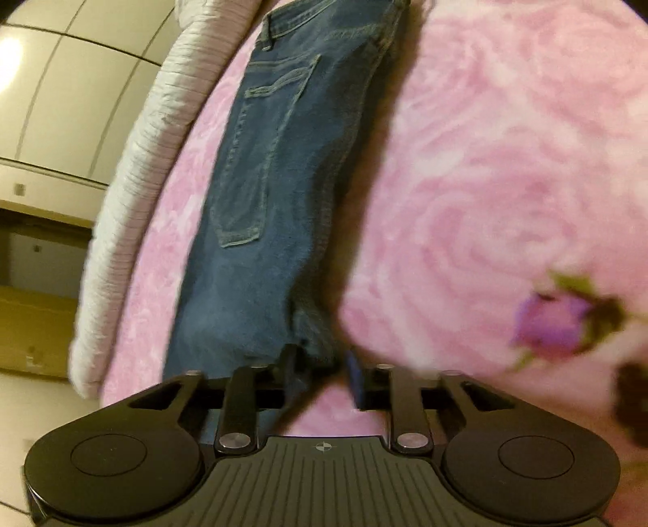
[request] Along the camera's viewing axis, how much farther is the point at 511,201 than the point at 246,416, in centimeters? Number only.
[reply] 4.0
[request] What depth would a depth sensor at the camera report for the point at 541,254, in centimeters? Number only.
[reply] 9.5
[request] Is distance camera to the point at 327,442 smaller than 10 centimeters?
[reply] Yes
